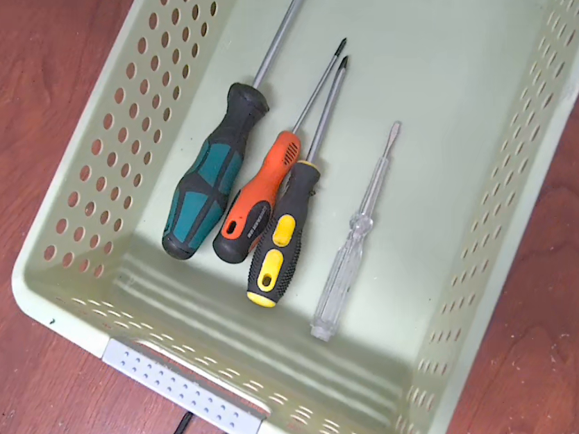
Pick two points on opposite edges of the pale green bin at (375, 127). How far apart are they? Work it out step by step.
Actual size ~ 21.5 cm
Endpoints: (122, 29), (538, 191)
Size in the image = sqrt((538 - 122)**2 + (191 - 29)**2) = 446 px
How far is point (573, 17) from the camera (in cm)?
21.6
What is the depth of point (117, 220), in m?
0.30
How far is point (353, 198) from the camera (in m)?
0.29
